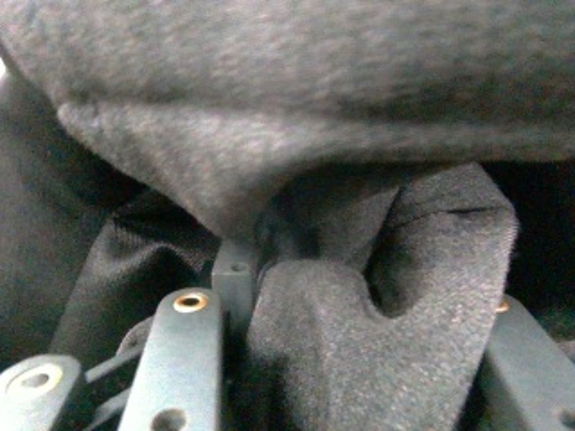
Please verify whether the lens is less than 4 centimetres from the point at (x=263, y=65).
nope
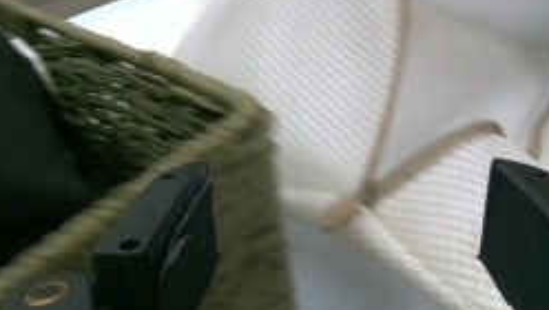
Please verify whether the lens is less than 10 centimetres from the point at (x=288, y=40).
nope
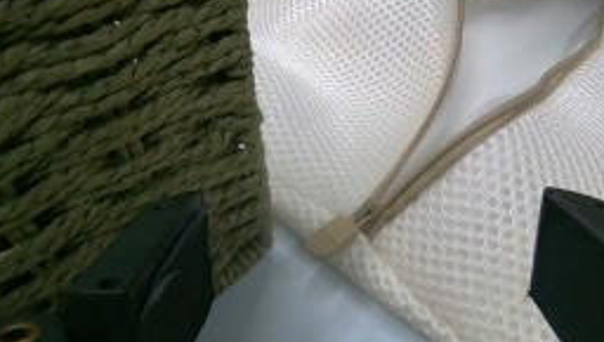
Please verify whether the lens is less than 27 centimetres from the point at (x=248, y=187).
yep
